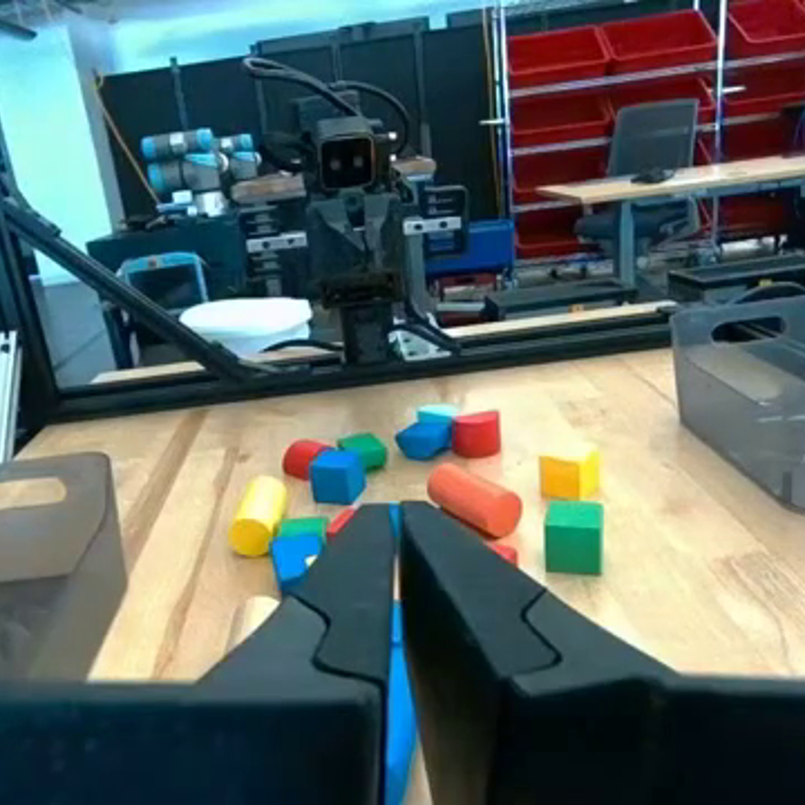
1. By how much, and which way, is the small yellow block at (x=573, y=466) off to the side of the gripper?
Approximately 15.1 cm right.
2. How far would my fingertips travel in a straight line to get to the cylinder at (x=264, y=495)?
Estimated at 38.7 cm.
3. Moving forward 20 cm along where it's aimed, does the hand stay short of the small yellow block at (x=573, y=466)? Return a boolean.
True
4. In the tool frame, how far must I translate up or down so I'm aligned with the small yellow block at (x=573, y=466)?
Move 14.6 cm down.
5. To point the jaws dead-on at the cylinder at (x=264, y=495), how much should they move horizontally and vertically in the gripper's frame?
Go 5.1 cm left and 17.3 cm down.
